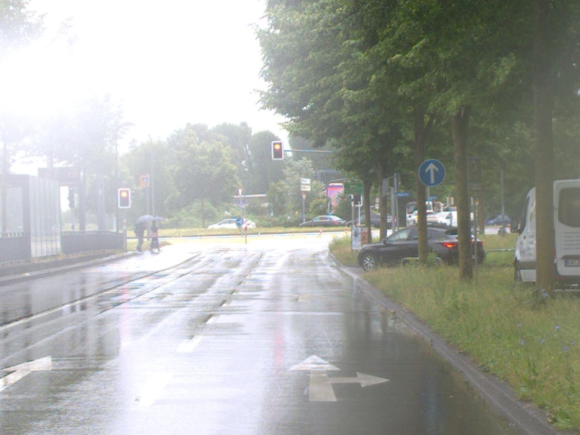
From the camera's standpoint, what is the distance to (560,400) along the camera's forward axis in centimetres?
1291

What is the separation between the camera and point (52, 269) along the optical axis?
54126 millimetres

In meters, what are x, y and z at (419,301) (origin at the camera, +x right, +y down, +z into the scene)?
(2.33, 1.50, 31.65)

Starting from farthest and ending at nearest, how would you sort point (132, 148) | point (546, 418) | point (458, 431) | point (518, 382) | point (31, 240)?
point (132, 148)
point (31, 240)
point (458, 431)
point (518, 382)
point (546, 418)

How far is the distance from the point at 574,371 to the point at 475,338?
20.4 feet

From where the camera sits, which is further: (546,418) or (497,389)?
(497,389)

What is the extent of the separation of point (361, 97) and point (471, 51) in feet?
34.7

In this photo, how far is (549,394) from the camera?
1384 cm

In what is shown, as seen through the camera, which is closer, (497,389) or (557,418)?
(557,418)

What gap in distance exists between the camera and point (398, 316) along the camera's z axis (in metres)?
31.5

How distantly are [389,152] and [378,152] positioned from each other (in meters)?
0.52

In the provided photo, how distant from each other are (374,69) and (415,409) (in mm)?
7950

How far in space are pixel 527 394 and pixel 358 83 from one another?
68.2 ft

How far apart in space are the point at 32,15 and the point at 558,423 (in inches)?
1671

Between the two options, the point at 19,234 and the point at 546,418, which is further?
the point at 19,234

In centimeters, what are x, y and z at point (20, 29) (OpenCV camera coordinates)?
(-732, -507, 4797)

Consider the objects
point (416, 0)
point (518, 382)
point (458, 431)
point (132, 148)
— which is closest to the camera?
point (518, 382)

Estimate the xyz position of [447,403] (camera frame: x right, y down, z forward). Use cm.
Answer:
(340, 399, 3802)

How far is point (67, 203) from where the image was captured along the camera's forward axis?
2321 inches

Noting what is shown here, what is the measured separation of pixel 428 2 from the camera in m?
23.3

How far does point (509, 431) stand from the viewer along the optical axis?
1595 cm

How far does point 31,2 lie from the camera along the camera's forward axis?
5283 cm

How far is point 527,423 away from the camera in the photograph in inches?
542
